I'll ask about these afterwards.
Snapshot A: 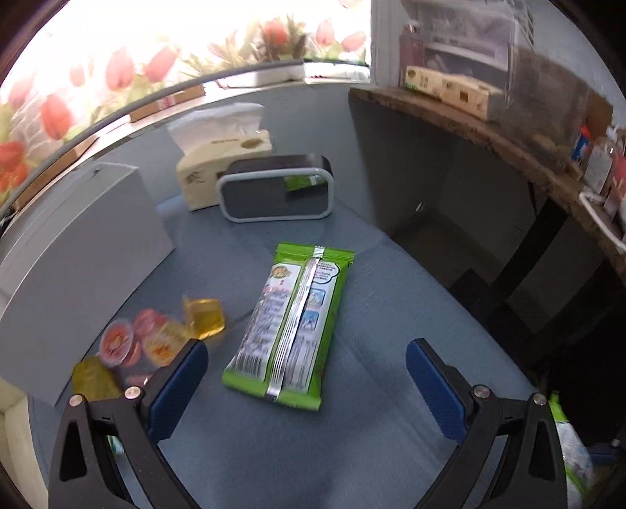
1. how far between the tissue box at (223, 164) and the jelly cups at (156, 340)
23.0 cm
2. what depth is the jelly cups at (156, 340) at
15.9 cm
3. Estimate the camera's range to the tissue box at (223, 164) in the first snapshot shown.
28.0 cm
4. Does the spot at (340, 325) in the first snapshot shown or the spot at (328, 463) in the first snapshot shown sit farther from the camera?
The spot at (340, 325) in the first snapshot shown
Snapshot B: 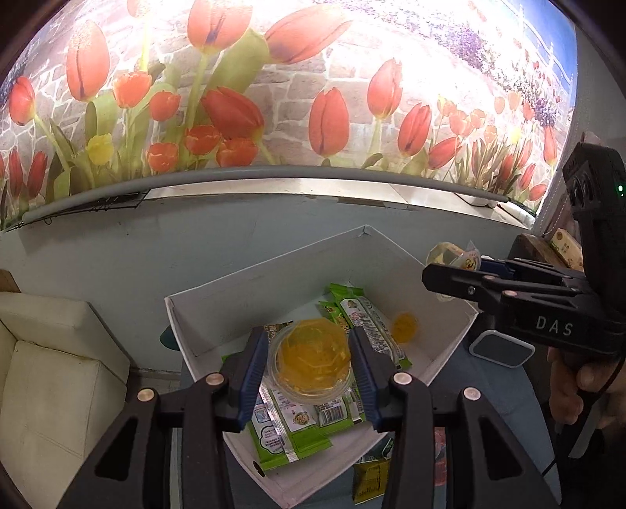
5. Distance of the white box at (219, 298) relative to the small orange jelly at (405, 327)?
25.7 cm
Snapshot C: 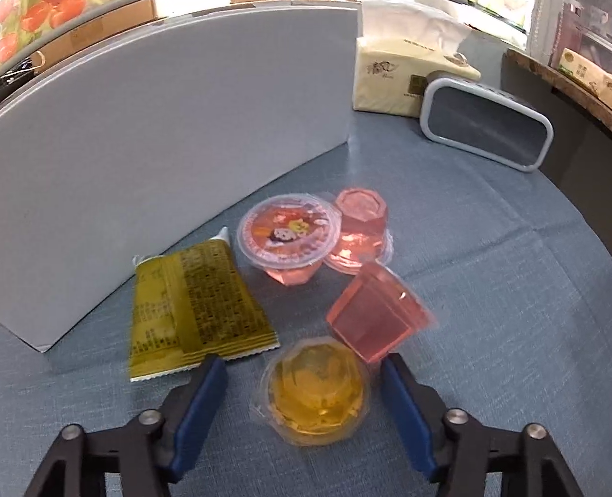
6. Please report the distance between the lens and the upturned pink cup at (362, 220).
14.1 cm
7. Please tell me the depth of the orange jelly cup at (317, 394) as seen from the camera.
9.0 cm
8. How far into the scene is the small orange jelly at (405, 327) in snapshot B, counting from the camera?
32.7 cm
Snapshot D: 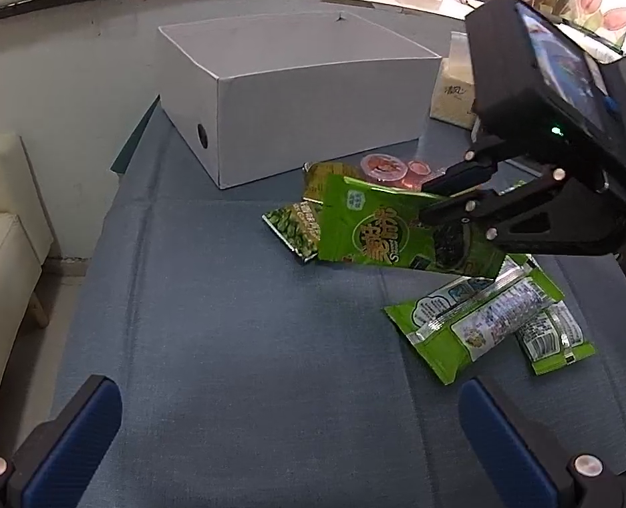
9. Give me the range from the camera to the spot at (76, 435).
7.6 cm
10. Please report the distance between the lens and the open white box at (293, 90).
36.6 cm
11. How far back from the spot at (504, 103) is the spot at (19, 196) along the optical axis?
58.4 cm
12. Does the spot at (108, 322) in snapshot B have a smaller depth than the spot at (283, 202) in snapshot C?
No
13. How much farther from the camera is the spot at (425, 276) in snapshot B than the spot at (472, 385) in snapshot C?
3.7 cm
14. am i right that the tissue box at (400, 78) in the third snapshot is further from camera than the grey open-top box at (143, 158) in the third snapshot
Yes
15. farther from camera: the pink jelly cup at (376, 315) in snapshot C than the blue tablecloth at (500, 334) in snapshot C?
No
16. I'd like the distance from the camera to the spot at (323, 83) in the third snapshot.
18.3 cm
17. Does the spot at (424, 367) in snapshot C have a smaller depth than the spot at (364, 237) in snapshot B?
Yes
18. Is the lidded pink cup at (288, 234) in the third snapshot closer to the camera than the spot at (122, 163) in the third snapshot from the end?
Yes
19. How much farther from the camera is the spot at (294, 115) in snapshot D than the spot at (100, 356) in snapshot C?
26.9 cm
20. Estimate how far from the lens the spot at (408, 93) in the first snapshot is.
45.0 cm
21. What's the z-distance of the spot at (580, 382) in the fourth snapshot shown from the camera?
29.3 cm
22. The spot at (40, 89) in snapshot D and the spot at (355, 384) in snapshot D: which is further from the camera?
The spot at (40, 89) in snapshot D
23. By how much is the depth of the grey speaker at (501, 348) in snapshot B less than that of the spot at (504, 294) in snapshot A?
32.7 cm
